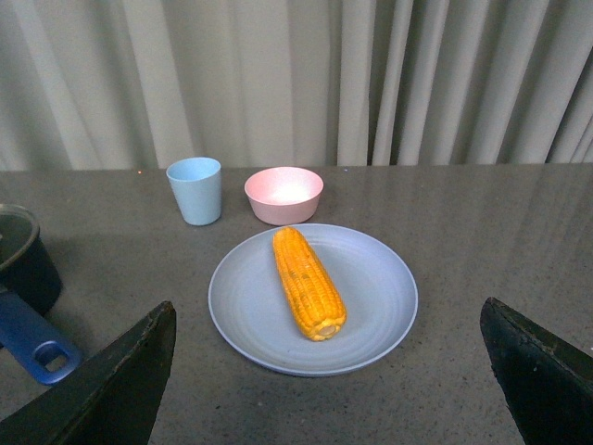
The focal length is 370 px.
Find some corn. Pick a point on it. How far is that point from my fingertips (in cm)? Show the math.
Where the fingertips would meet: pixel (325, 309), depth ≈ 10.0 cm
Corn: pixel (307, 284), depth ≈ 37.4 cm
Ahead = object depth - fingertip depth = 37.4 - 10.0 = 27.4 cm
Right of the fingertips ≈ 0.3 cm
Down from the fingertips ≈ 3.5 cm
Total distance = √(ahead² + right² + down²) = √(27.4² + 0.3² + 3.5²) = 27.6 cm
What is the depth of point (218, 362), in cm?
35.4
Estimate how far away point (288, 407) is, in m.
0.315
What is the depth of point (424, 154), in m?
0.733
